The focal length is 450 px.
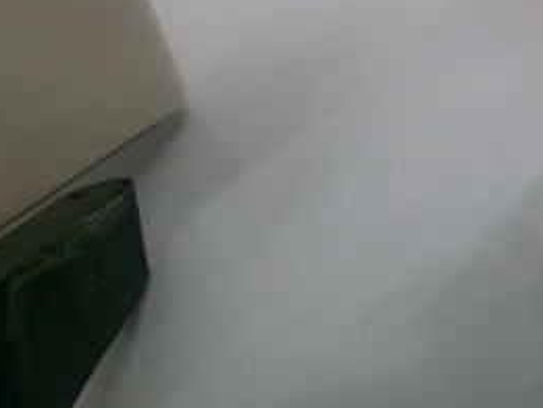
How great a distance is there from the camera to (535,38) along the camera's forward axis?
0.117 m

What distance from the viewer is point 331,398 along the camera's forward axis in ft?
0.282

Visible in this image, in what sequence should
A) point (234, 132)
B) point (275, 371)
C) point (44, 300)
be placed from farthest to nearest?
point (234, 132) > point (275, 371) > point (44, 300)

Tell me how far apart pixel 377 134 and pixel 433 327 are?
4.7 centimetres

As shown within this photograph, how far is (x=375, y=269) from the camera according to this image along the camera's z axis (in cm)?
9.5

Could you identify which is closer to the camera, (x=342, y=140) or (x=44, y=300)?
(x=44, y=300)

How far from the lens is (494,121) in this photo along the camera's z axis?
107 millimetres

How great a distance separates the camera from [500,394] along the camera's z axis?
3.24 inches

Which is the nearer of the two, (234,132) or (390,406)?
(390,406)

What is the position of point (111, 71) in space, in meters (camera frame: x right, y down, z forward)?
(-0.031, -0.026, 0.094)

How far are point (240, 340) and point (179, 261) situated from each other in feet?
0.066

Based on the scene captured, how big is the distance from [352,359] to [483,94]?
74 mm

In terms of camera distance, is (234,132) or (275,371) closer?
(275,371)

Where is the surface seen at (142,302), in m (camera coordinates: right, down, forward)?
(-0.024, 0.019, 0.088)

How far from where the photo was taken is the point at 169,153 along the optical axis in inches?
4.39

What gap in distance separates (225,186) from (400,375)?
56 millimetres

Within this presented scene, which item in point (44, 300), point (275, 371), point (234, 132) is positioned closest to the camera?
point (44, 300)

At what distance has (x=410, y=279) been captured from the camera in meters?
0.093

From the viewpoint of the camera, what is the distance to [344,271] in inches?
3.76

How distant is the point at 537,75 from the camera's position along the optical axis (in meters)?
0.111

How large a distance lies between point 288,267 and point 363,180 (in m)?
0.027

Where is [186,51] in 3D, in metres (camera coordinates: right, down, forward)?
(-0.022, -0.040, 0.123)
